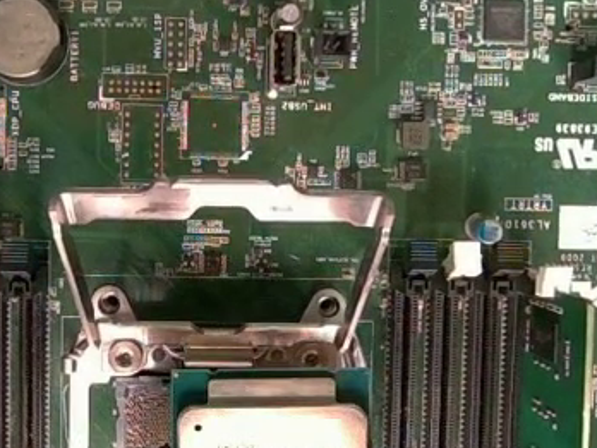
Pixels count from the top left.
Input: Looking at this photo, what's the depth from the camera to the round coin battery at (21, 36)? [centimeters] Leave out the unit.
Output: 16.0
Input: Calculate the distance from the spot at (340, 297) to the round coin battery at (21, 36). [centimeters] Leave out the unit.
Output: 10.3
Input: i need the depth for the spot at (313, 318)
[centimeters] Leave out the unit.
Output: 17.6
